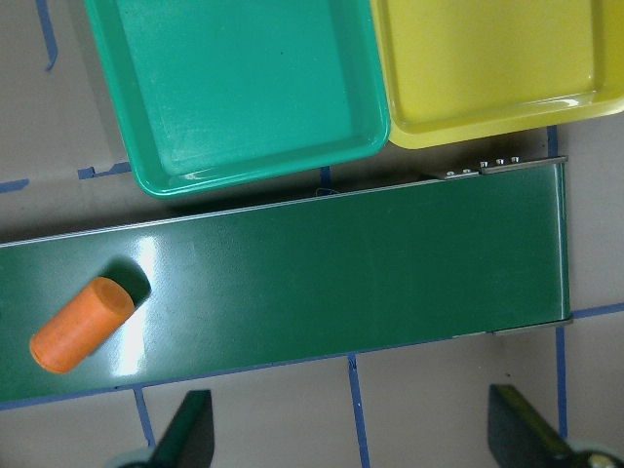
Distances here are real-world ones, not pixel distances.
distance from point 143,81 to point 188,137 is roughly 67 millimetres
The distance from the camera to point 143,81 is 440 millimetres.
Point 455,418 and point 557,334 sit about 150 millimetres from each other.
How much farther point 455,418 is than point 165,97 from the camera: 82 millimetres.
In the real scene, point 165,97 and point 414,331 are separated by 331 millimetres, point to point.
The depth of point 414,331 is 428 millimetres.
